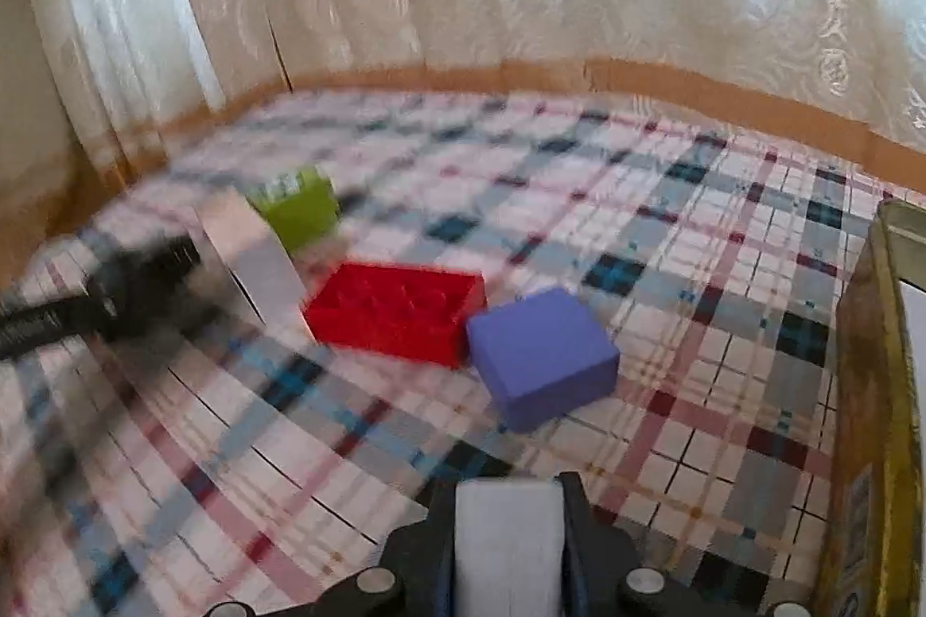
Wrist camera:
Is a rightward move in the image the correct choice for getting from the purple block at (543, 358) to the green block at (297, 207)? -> no
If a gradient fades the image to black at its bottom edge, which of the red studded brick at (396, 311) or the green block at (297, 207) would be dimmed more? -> the red studded brick
